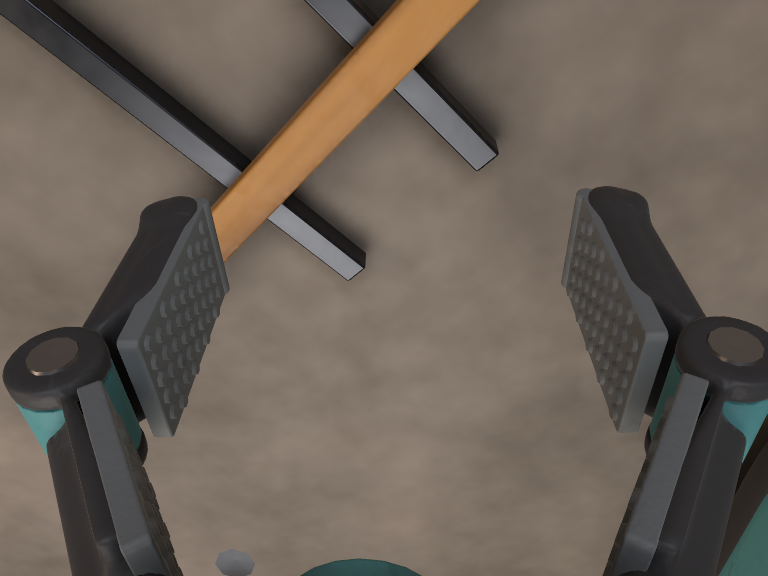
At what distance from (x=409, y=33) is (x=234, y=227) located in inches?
6.23

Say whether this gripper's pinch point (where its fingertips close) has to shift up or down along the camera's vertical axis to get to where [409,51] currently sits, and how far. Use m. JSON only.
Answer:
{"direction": "up", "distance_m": 0.115}

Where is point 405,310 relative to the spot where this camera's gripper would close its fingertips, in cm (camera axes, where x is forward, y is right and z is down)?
(35.2, 1.4, 2.2)

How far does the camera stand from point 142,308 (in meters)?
0.109

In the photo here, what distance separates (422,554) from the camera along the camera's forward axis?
70.9 centimetres

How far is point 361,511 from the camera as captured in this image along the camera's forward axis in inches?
25.91

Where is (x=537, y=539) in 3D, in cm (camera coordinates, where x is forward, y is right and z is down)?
(68.6, 16.1, 26.4)

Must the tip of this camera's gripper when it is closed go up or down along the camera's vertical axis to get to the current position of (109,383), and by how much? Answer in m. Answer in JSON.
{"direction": "down", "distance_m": 0.020}

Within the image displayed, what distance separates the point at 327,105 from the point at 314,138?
21 mm

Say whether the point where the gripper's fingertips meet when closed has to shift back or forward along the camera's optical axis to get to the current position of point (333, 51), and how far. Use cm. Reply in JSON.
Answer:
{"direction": "forward", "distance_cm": 23.1}

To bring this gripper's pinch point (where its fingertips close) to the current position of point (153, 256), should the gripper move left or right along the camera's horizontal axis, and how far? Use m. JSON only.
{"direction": "left", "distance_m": 0.043}

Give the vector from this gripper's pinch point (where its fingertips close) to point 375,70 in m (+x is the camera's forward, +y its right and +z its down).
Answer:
(0.205, -0.006, -0.108)

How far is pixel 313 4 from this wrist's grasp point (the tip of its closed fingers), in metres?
0.245

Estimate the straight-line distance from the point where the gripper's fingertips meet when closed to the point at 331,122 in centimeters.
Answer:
24.1

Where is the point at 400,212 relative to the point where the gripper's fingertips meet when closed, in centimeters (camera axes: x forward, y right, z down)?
(29.8, 0.9, -4.4)

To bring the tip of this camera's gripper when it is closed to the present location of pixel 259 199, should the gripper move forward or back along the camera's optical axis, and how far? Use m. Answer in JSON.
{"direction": "forward", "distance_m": 0.256}

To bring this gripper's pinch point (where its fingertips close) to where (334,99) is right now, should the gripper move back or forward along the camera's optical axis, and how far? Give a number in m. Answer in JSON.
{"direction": "forward", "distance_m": 0.215}

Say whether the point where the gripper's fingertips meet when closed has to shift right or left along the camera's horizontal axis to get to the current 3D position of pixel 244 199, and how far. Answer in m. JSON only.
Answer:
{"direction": "left", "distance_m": 0.085}

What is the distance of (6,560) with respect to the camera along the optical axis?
0.731 meters
